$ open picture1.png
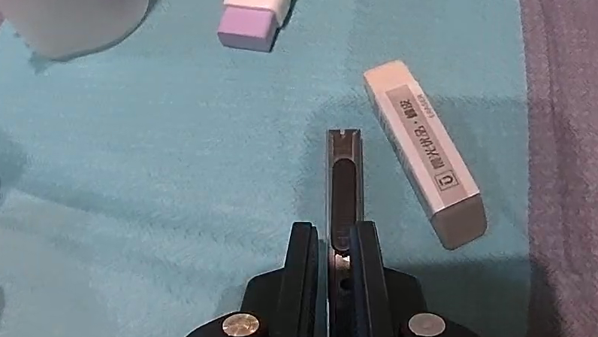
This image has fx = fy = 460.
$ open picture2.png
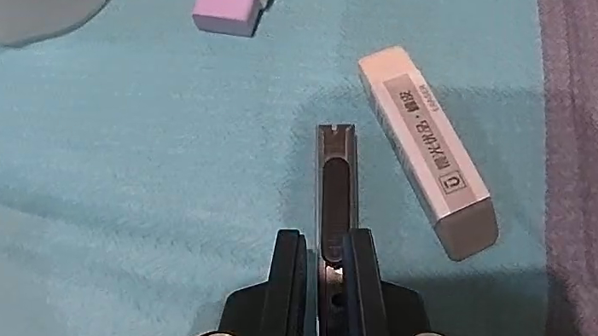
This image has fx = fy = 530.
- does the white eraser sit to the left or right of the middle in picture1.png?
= right
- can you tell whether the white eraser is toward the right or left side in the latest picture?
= right
